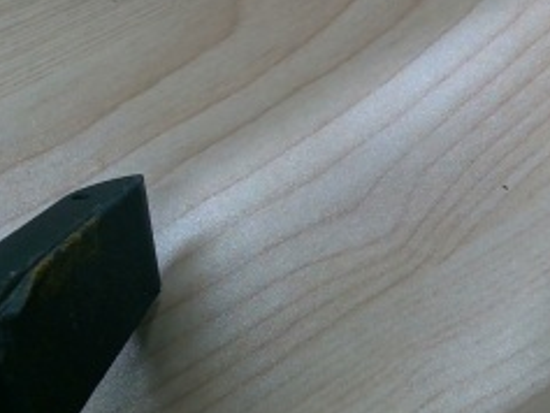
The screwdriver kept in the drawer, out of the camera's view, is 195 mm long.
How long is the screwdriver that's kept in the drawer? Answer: 195 mm
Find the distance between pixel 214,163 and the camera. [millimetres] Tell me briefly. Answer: 128 millimeters.
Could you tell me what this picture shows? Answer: A dark, blocky piece with a yellowish smudge juts in from the lower left over a pale surface with wavy wood grain.
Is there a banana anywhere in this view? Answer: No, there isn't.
